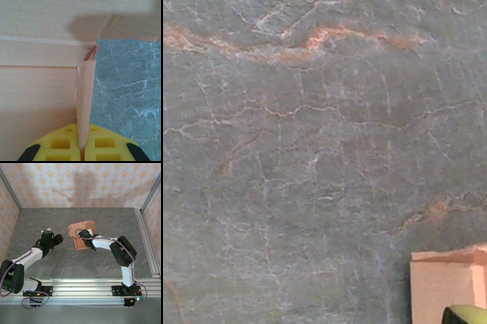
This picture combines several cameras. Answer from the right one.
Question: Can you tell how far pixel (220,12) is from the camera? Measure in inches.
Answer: 8.5 in

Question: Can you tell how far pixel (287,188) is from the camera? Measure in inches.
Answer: 8.4 in

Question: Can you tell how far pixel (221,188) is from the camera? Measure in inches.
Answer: 7.7 in

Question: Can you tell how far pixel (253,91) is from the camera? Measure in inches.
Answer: 8.5 in

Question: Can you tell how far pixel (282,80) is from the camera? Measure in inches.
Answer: 8.9 in

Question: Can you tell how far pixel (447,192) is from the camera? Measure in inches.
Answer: 10.8 in

